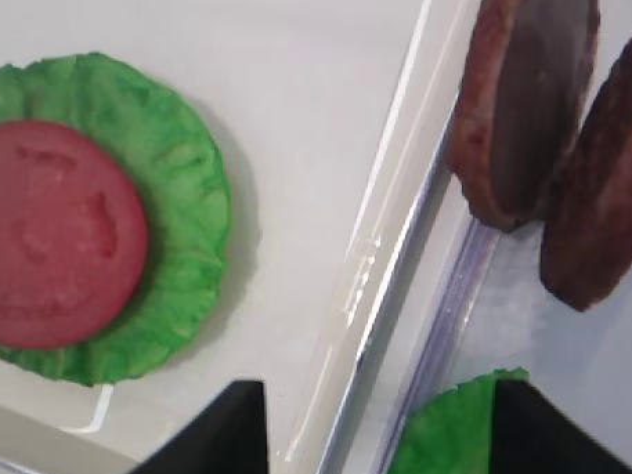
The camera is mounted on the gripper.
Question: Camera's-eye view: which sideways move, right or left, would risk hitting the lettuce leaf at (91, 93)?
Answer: Left.

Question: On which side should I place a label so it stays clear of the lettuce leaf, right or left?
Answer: Right.

